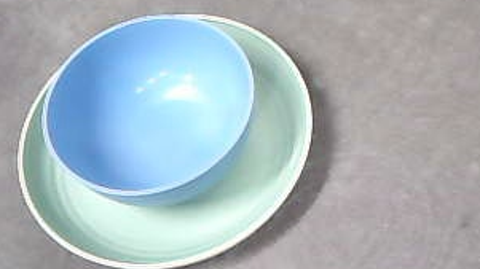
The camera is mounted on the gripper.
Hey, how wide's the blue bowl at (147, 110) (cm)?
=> 13.1
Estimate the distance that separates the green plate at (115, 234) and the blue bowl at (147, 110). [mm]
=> 92
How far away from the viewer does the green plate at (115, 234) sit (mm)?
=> 469
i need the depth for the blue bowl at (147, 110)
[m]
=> 0.497
